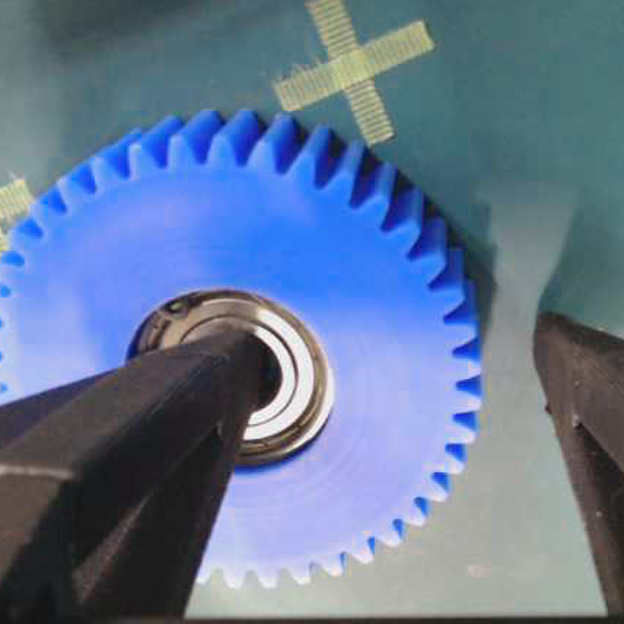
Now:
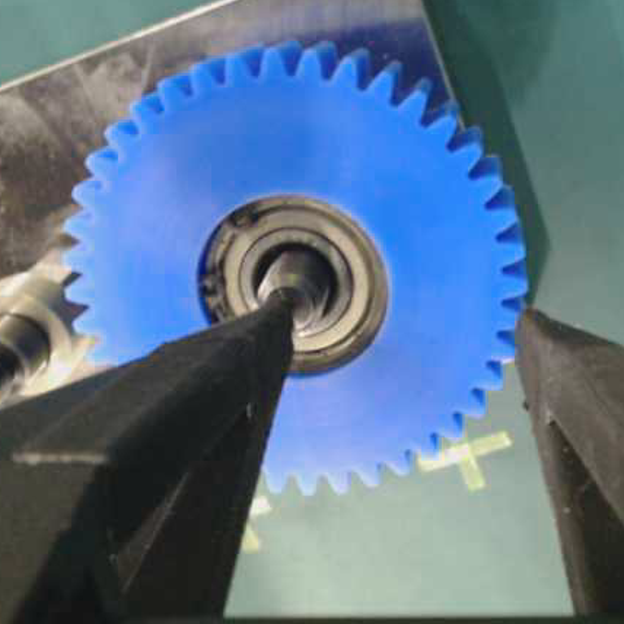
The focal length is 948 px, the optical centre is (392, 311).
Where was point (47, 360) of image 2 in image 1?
out of view
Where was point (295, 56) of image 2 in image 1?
moved
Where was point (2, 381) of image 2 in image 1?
out of view
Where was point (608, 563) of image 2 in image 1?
on the gripper
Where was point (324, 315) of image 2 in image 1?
moved
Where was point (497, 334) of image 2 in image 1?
moved
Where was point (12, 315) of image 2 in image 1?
out of view
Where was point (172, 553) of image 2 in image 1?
on the gripper
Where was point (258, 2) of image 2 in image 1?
out of view
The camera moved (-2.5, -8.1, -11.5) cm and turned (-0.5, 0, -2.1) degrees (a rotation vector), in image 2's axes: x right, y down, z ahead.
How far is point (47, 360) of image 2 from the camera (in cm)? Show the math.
In image 1: out of view, so can't triangulate
Depth by eye ≈ 20.2 cm
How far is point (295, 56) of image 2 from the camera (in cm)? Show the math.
In image 1: it moved, so can't triangulate
Depth by eye ≈ 17.0 cm
